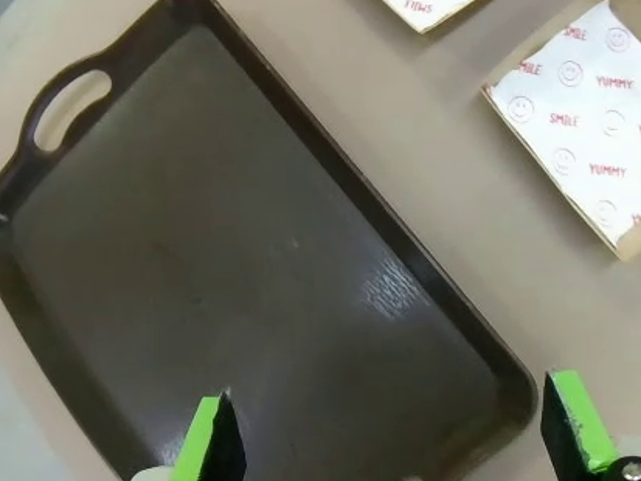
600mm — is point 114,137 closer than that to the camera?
yes
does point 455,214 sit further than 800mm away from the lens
no
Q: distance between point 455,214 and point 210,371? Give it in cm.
20.2cm
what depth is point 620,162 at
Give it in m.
0.330m
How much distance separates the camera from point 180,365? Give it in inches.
15.6in
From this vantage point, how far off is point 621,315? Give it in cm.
33.0cm
